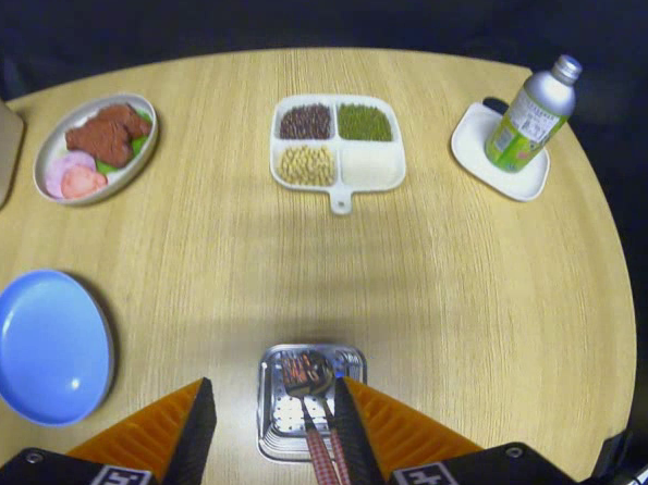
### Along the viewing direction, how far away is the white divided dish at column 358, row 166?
Roughly 38.2 cm.

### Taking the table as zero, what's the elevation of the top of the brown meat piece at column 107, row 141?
It reaches 4.0 cm.

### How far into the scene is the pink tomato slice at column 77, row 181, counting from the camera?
Close to 42.1 cm.

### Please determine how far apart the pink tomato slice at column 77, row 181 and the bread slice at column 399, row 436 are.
Approximately 47.8 cm.

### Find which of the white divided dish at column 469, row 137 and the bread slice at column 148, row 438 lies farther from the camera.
The white divided dish is further.

